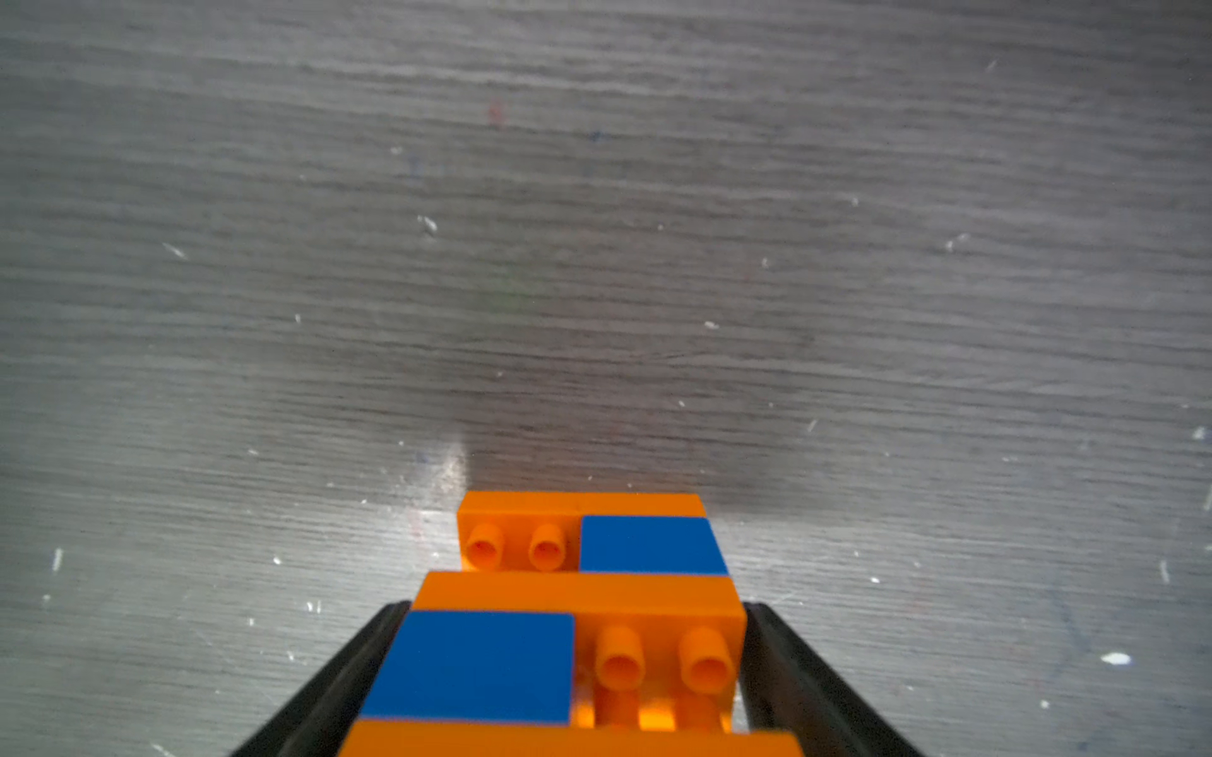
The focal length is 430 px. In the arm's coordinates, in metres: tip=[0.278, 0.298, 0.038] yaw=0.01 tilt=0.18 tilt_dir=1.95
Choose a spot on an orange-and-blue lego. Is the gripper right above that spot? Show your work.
Orange-and-blue lego: pixel (577, 590)
Where the gripper would land: (600, 545)
Offset right in the picture ≈ -0.003 m
Offset up in the picture ≈ 0.016 m (measured in the arm's xy plane; from this camera angle, the point appears below the landing spot)
Picture right, in the arm's axes = (cos(yaw), sin(yaw)) = (cos(0.01), sin(0.01)) = (1.000, 0.010)
Picture up, in the arm's axes = (-sin(yaw), cos(yaw)) = (-0.010, 1.000)
Move = offset right * picture right + offset up * picture up = -0.003 * (1.000, 0.010) + 0.016 * (-0.010, 1.000) = (-0.003, 0.016) m
Target = tip + move = (0.278, 0.298) + (-0.003, 0.016) = (0.275, 0.314) m
Length of the move = sqrt((-0.003)^2 + 0.016^2) = 0.016 m
Lined up (within 0.02 m)? 0.016 < 0.02, so yes
